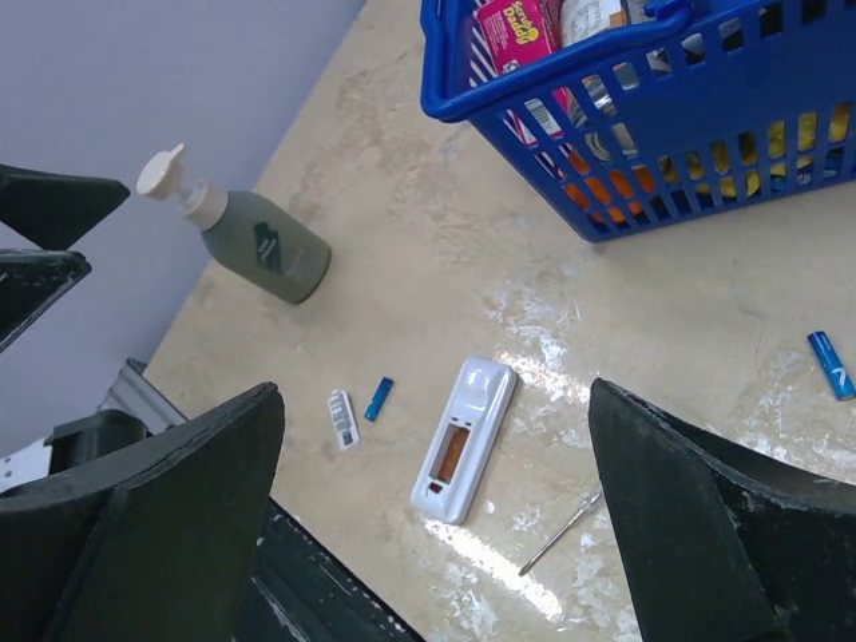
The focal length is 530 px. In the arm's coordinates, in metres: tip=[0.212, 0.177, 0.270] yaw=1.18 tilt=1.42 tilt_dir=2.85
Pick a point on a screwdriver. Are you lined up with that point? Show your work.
Screwdriver: at (590, 504)
Where the gripper would land if it went straight down: (647, 522)
Gap right in the picture ≈ -0.035 m
Gap up in the picture ≈ 0.015 m
Picture right, in the arm's axes = (cos(yaw), sin(yaw)) = (cos(1.18), sin(1.18)) = (0.381, 0.925)
Picture up, in the arm's axes = (-sin(yaw), cos(yaw)) = (-0.925, 0.381)
Move = gap right × picture right + gap up × picture up = -0.035 × (0.381, 0.925) + 0.015 × (-0.925, 0.381) = (-0.027, -0.027) m
Goal = tip + move = (0.212, 0.177) + (-0.027, -0.027) = (0.185, 0.150) m
Length of the move = √((-0.027)² + (-0.027)²) = 0.038 m
Lined up (within 0.02 m)? 0.038 ≥ 0.02, so no
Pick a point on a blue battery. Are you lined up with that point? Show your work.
Blue battery: at (833, 368)
Where the gripper would land if it went straight down: (647, 522)
Gap right in the picture ≈ 0.126 m
Gap up in the picture ≈ 0.075 m
Picture right, in the arm's axes = (cos(yaw), sin(yaw)) = (cos(1.18), sin(1.18)) = (0.381, 0.925)
Picture up, in the arm's axes = (-sin(yaw), cos(yaw)) = (-0.925, 0.381)
Move = gap right × picture right + gap up × picture up = 0.126 × (0.381, 0.925) + 0.075 × (-0.925, 0.381) = (-0.021, 0.145) m
Goal = tip + move = (0.212, 0.177) + (-0.021, 0.145) = (0.191, 0.322) m
Length of the move = √((-0.021)² + 0.145²) = 0.147 m
Lined up (within 0.02 m)? 0.147 ≥ 0.02, so no
